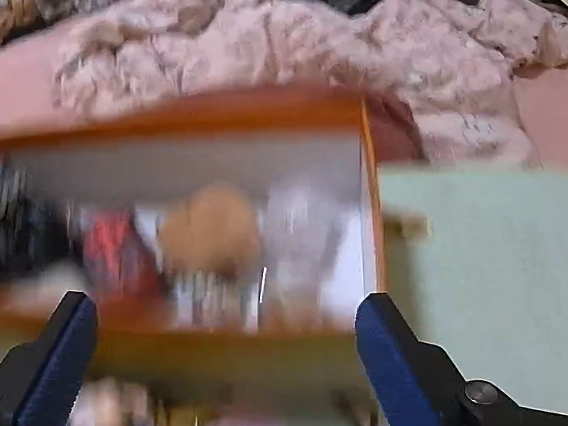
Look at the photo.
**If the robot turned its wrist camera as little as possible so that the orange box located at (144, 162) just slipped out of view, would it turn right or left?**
right

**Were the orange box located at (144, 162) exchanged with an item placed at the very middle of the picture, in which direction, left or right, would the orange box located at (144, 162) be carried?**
right

